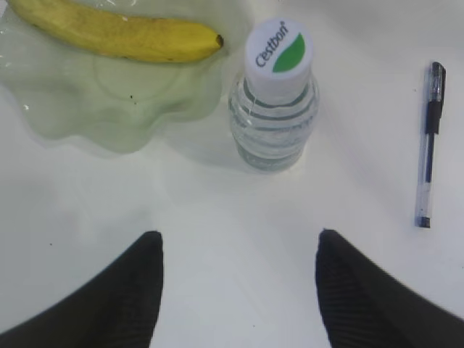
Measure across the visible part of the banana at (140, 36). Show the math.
Real size ≈ 18.2 cm
Endpoints: (19, 16), (218, 50)
Apparent size = √((218 - 19)² + (50 - 16)²) = 202 px
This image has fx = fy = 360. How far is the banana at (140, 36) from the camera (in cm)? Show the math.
Depth = focal length × real size / apparent size = 360 × 18.2 / 202 = 32.4 cm
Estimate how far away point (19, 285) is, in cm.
32.9
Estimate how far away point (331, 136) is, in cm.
33.2
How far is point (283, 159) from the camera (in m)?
0.274
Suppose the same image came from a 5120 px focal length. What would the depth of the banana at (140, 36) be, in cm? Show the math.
Depth = focal length × real size / apparent size = 5120 × 18.2 / 202 = 461.3 cm
